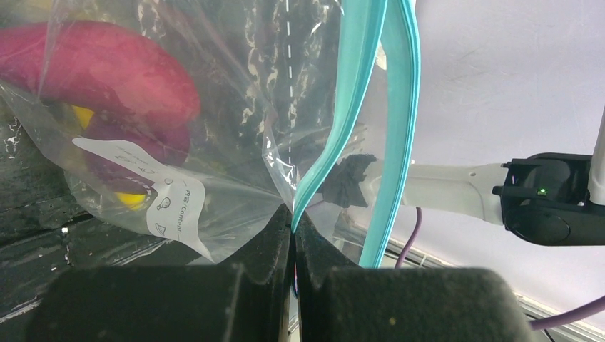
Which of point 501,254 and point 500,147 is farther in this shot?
point 501,254

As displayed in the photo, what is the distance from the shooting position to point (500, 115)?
24.91 inches

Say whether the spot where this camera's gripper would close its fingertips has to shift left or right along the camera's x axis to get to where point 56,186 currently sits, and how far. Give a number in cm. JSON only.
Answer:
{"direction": "left", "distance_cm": 20.2}

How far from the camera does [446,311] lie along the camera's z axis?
3.0 centimetres

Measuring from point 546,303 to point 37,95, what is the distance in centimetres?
94.4

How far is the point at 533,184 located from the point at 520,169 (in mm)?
27

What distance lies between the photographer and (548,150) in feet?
1.980

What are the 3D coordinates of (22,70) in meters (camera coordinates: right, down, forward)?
(-0.184, -0.070, 0.204)

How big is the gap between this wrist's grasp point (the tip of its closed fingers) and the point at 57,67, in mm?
189

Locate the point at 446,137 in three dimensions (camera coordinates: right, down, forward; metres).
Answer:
(0.342, -0.083, 0.703)

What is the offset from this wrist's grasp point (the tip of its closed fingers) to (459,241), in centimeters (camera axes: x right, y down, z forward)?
(40.1, 14.9, 60.4)

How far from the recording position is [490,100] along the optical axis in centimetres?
63.5

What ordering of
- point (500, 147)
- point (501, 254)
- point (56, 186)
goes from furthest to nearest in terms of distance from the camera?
point (501, 254)
point (500, 147)
point (56, 186)

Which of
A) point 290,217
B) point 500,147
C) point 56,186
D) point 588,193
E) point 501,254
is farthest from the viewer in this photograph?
point 501,254

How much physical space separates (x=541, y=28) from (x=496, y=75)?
101mm

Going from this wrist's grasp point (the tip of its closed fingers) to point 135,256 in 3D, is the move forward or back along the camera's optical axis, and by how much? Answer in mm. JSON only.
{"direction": "forward", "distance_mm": 197}

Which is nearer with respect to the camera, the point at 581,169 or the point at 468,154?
the point at 581,169

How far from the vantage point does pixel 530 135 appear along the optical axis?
61.4 cm

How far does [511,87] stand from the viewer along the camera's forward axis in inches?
24.01

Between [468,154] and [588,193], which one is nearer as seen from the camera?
[588,193]

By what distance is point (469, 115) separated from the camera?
66.5 cm

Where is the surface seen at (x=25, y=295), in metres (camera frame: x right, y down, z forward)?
(-0.237, 0.106, 0.265)

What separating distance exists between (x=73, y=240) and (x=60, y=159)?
89 mm

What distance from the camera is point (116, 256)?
0.327 metres

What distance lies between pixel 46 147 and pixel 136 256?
6.25 inches

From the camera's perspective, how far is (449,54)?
2.143 ft

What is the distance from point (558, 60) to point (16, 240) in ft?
2.688
